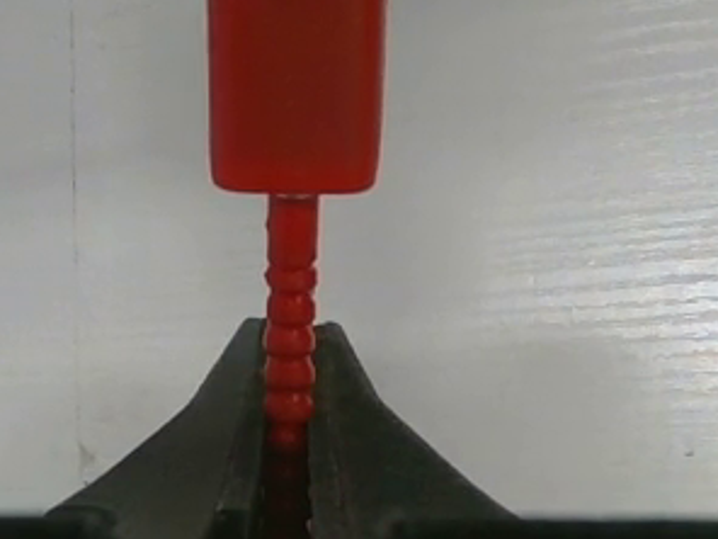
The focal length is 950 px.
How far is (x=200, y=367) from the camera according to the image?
213mm

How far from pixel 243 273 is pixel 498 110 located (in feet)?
0.219

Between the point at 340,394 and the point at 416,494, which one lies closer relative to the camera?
the point at 416,494

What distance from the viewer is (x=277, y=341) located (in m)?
0.107

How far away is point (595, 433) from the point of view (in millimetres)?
193

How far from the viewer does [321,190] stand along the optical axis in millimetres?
94

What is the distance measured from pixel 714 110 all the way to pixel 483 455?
8.4 cm

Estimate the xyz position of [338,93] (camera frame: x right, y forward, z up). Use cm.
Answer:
(-0.2, 9.1, 1.7)

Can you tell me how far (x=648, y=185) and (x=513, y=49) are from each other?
0.041m

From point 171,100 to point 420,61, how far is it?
0.060 meters

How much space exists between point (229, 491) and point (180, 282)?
138 mm

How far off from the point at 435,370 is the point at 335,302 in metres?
0.026

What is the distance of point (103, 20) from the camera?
0.751ft

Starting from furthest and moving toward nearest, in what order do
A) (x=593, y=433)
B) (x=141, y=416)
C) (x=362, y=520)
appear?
(x=141, y=416) > (x=593, y=433) > (x=362, y=520)

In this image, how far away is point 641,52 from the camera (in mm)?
198

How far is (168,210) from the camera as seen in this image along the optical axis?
0.719 ft

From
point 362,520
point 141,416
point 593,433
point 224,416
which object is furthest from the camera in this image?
point 141,416

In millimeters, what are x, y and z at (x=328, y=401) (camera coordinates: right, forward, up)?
(-4, 107, -15)

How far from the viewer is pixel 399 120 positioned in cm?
20.9

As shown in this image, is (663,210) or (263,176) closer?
(263,176)

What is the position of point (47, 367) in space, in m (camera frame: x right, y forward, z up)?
(-0.074, 0.222, -0.023)

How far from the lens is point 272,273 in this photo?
0.341 ft

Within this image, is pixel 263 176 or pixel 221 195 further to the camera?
pixel 221 195
